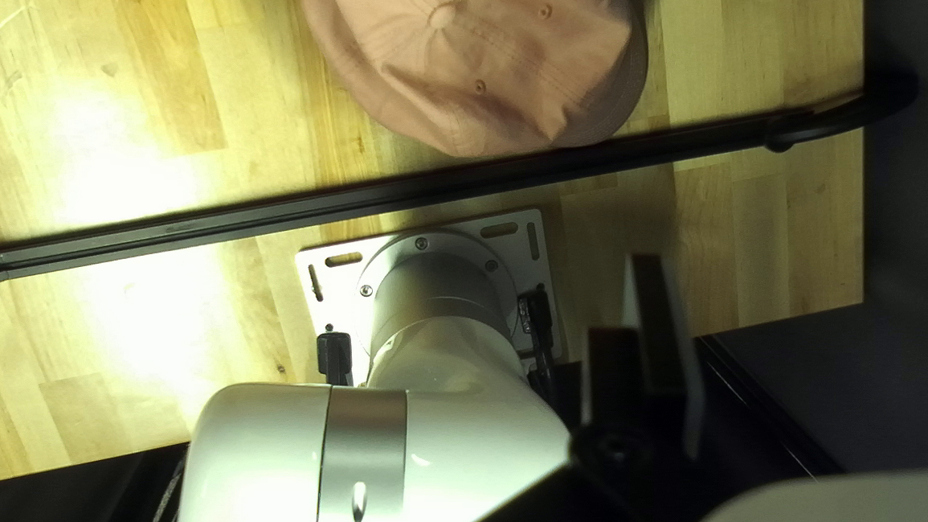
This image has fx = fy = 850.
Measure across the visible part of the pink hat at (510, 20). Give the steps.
True size ≈ 19.1 cm
Opposite edges: (307, 20), (639, 20)
Apparent size = 639 - 307 = 332 px
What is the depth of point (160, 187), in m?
0.61
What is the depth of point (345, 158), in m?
0.62
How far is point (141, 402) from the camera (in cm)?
66.6
